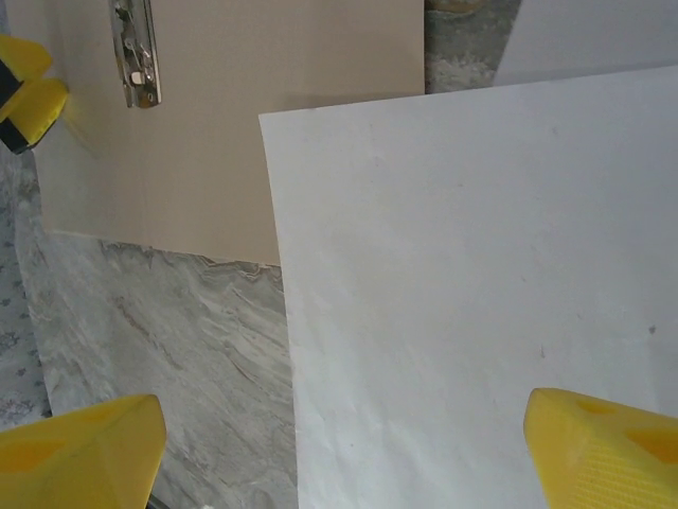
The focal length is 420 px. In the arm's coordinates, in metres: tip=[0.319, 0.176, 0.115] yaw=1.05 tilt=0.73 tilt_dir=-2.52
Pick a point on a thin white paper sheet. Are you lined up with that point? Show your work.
Thin white paper sheet: pixel (479, 239)
Spot straight below the gripper: (496, 308)
Error right in the picture ≈ -0.007 m
Error up in the picture ≈ 0.029 m
Picture right, in the arm's axes = (cos(yaw), sin(yaw)) = (cos(1.05), sin(1.05)) = (0.498, 0.867)
Picture up, in the arm's axes = (-sin(yaw), cos(yaw)) = (-0.867, 0.498)
Move = error right · picture right + error up · picture up = -0.007 · (0.498, 0.867) + 0.029 · (-0.867, 0.498) = (-0.029, 0.008) m
Goal = tip + move = (0.319, 0.176) + (-0.029, 0.008) = (0.290, 0.184) m
Length of the move = √((-0.029)² + 0.008²) = 0.030 m
Lined up (within 0.02 m)? 0.030 ≥ 0.02, so no
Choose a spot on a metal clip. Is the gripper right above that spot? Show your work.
Metal clip: pixel (135, 16)
Spot straight below the gripper: (496, 308)
Error right in the picture ≈ -0.252 m
Error up in the picture ≈ 0.174 m
Picture right, in the arm's axes = (cos(yaw), sin(yaw)) = (cos(1.05), sin(1.05)) = (0.498, 0.867)
Picture up, in the arm's axes = (-sin(yaw), cos(yaw)) = (-0.867, 0.498)
Move = error right · picture right + error up · picture up = -0.252 · (0.498, 0.867) + 0.174 · (-0.867, 0.498) = (-0.276, -0.132) m
Goal = tip + move = (0.319, 0.176) + (-0.276, -0.132) = (0.043, 0.044) m
Length of the move = √((-0.276)² + (-0.132)²) = 0.306 m
Lined up (within 0.02 m)? 0.306 ≥ 0.02, so no
